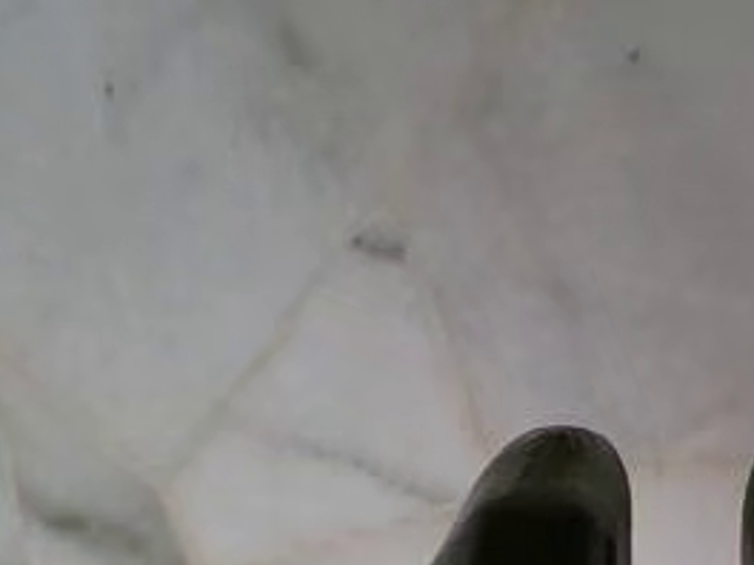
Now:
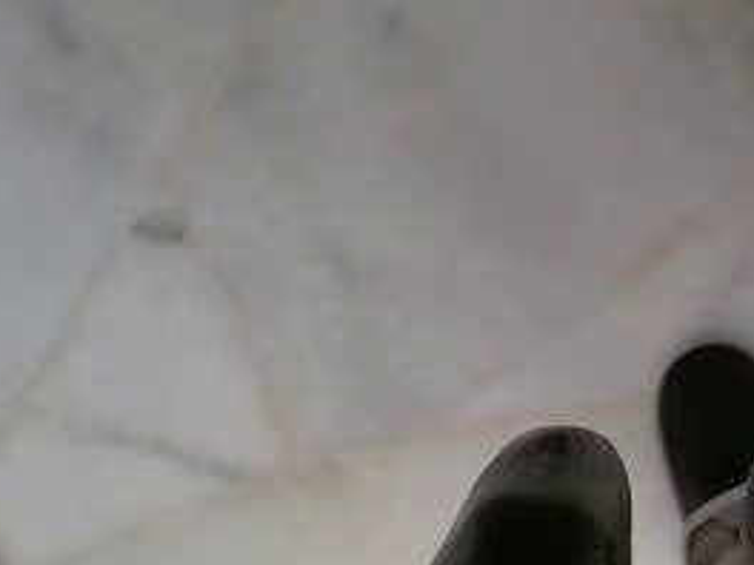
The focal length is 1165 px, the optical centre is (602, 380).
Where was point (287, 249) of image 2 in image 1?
[506, 274]
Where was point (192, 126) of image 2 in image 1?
[420, 146]
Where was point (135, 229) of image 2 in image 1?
[353, 243]
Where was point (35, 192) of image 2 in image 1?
[255, 200]
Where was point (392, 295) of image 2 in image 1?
[611, 327]
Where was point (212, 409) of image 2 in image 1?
[417, 429]
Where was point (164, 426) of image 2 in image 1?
[365, 443]
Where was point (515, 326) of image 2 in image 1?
[734, 368]
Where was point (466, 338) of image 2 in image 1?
[684, 376]
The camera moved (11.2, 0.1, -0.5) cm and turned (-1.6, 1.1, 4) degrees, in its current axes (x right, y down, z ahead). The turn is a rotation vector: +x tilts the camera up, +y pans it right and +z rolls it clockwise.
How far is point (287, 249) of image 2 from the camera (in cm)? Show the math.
Match in image 1: (506, 274)
Lens distortion: small
Without the rotation = (506, 274) rotated by (1.6, -1.1, -4) degrees = (475, 249)
Shift in x = 475 − 287 = 188 px
Pixels from centre = 475 − 602 = -127 px
Depth = (focal length × move right − pixels from centre × move ahead) / shift = (1165 × 11.2 − (-127) × (-0.5)) / 188 = (13048 − 63.5) / 188 = 12984.5 / 188 = 69.1 cm
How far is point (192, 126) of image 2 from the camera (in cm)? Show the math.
Match in image 1: (420, 146)
Lens distortion: small
Without the rotation = (420, 146) rotated by (1.6, -1.1, -4) degrees = (379, 125)
Shift in x = 379 − 192 = 187 px
Pixels from centre = 379 − 602 = -223 px
Depth = (focal length × move right − pixels from centre × move ahead) / shift = (1165 × 11.2 − (-223) × (-0.5)) / 187 = (13048 − 111.5) / 187 = 12936.5 / 187 = 69.2 cm
